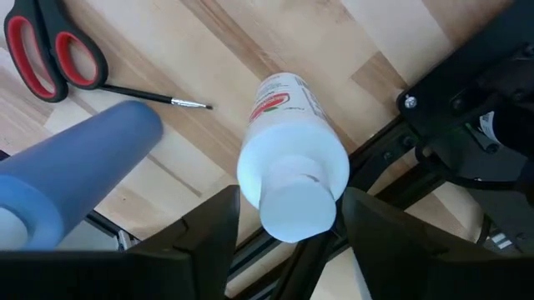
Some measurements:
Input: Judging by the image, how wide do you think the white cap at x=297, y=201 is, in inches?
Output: Something like 1.1 inches.
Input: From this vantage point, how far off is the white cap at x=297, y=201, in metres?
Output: Roughly 0.101 metres.
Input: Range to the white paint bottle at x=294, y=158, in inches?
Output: About 4.5 inches from the camera.
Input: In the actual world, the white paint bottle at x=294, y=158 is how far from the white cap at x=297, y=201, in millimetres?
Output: About 21 millimetres apart.
